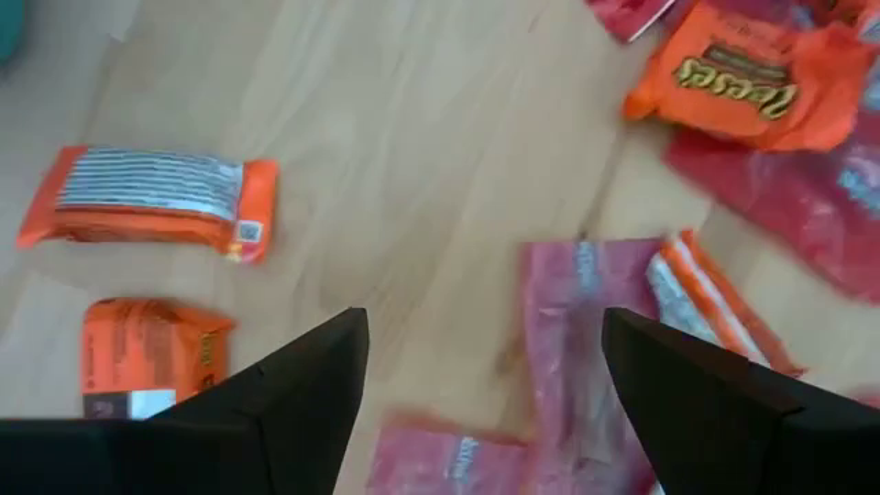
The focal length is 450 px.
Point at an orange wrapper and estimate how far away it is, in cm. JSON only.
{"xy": [117, 194], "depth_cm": 14.9}
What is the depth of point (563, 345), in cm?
17.5
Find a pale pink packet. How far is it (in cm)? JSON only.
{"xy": [432, 461], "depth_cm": 17.6}
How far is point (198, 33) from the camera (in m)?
0.166
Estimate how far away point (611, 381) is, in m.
0.176
